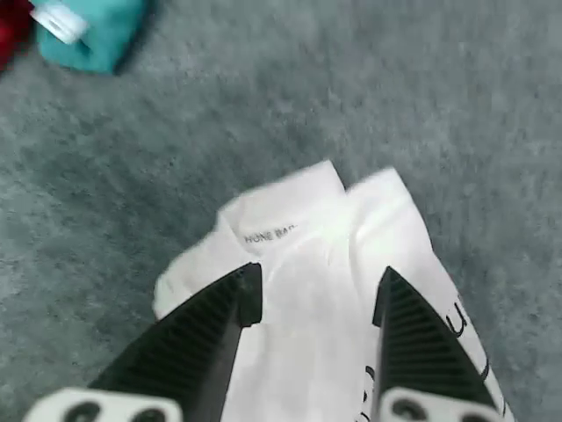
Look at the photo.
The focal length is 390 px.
Pixel (132, 132) sits 189 millimetres from the camera.
The distance from the camera to pixel (392, 281) is 125 millimetres.
Pixel (219, 60) and pixel (431, 371) differ in depth, and the closer of them is pixel (431, 371).
In camera coordinates, pixel (220, 120) has a depth of 193 millimetres.
The depth at pixel (386, 61) is 203 millimetres.
Between pixel (220, 120) and pixel (219, 60), the distance is 28 millimetres.
